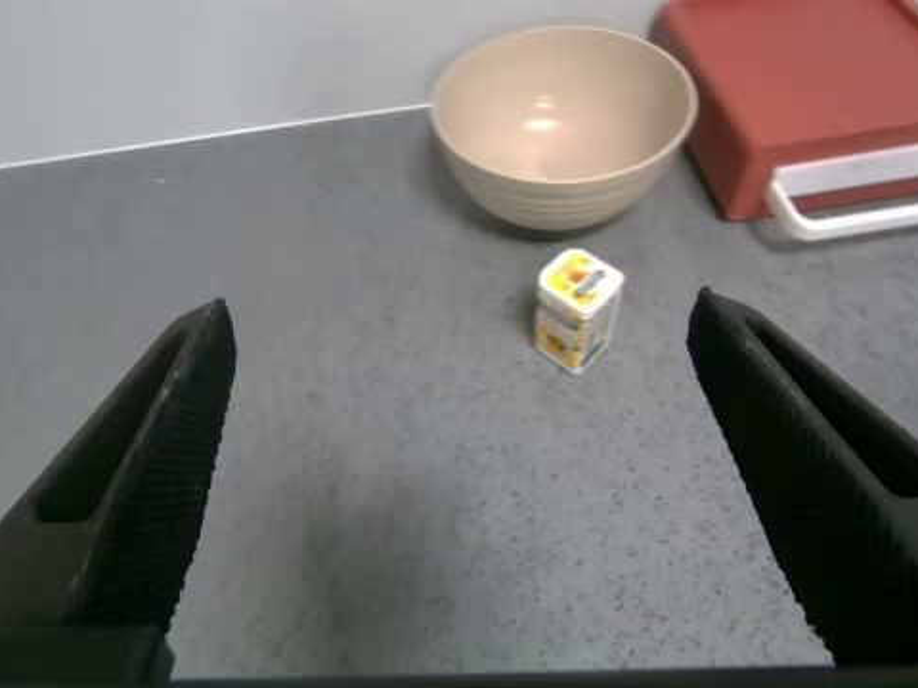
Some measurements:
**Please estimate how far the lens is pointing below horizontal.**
56°

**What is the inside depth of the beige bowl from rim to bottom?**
3.3 in

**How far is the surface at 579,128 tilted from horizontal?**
38°

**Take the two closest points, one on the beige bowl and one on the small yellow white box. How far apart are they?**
1.9 in

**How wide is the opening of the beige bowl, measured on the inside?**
7.5 in

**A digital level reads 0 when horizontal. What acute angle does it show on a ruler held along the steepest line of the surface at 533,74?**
58°

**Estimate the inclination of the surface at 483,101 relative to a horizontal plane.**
59°

